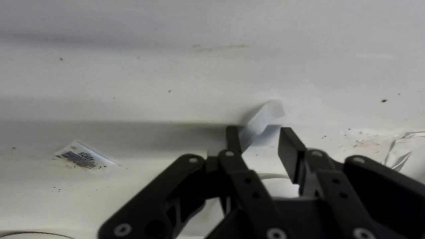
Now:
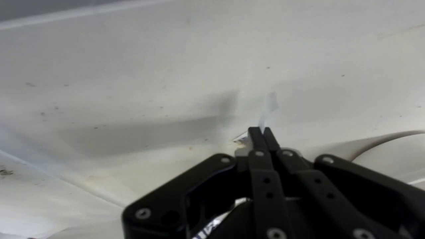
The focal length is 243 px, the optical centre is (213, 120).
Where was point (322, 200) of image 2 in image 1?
on the gripper
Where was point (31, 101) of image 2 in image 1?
out of view
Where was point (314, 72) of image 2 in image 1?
[129, 78]
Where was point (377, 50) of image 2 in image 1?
[198, 65]
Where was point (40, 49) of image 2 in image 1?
out of view
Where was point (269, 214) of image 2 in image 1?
on the gripper
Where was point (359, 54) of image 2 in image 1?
[177, 65]
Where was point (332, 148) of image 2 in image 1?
hidden
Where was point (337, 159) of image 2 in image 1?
on the gripper
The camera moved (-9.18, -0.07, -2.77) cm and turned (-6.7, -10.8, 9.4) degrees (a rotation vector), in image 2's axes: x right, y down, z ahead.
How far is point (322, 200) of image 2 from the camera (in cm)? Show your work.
Match in image 1: it moves with the camera, so can't triangulate
Depth ~ 8.6 cm
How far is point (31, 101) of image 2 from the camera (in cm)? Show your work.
Match in image 1: out of view, so can't triangulate
Depth ~ 15.7 cm
